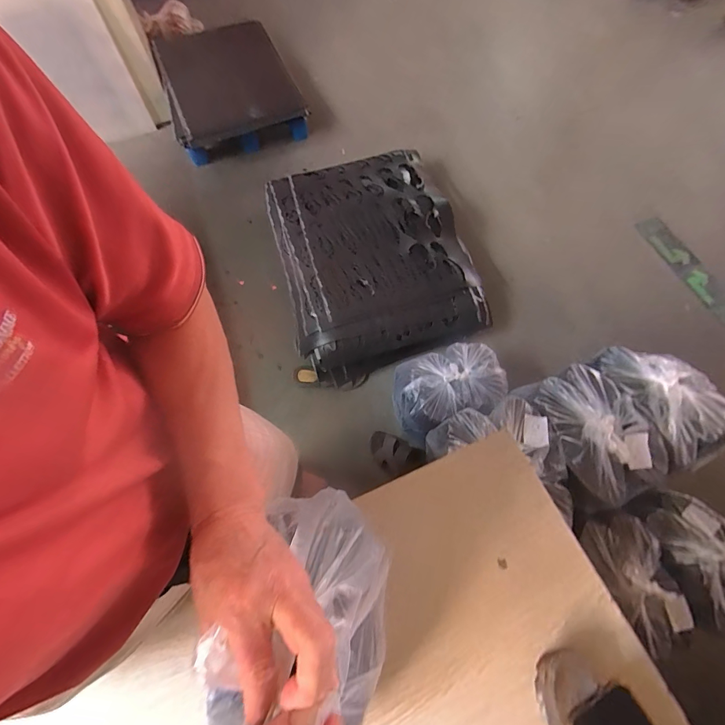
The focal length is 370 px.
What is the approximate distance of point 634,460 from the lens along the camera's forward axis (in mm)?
773

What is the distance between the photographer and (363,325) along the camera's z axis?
1.264 metres

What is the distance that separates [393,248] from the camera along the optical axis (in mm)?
1368

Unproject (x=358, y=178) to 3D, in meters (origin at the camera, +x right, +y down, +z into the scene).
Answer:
(-0.016, -0.762, 1.530)

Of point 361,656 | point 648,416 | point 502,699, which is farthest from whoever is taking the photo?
point 648,416

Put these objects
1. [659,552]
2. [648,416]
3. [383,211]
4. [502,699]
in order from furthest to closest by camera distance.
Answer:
[383,211] > [659,552] > [648,416] > [502,699]

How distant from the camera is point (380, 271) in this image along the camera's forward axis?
4.421 ft

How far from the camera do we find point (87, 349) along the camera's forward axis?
0.232 meters

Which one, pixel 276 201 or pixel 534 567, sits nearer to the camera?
pixel 534 567

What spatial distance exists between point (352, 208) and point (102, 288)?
1317 mm

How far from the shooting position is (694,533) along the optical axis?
93.7 cm

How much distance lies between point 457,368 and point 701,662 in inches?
36.74

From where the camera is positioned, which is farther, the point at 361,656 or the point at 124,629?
the point at 361,656

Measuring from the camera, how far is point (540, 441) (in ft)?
2.626

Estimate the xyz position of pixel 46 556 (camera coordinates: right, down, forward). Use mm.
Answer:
(-171, 105, 200)

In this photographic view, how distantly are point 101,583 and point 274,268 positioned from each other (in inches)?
56.77

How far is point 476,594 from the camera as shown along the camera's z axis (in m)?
0.470

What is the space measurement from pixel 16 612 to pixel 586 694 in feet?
1.654

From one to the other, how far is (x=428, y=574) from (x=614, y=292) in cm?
170.3

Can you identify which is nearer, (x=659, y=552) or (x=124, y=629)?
(x=124, y=629)

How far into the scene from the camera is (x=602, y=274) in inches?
67.07

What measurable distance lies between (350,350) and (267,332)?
35.8 centimetres

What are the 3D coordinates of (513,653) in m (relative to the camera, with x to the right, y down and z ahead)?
(0.181, 0.349, 0.444)
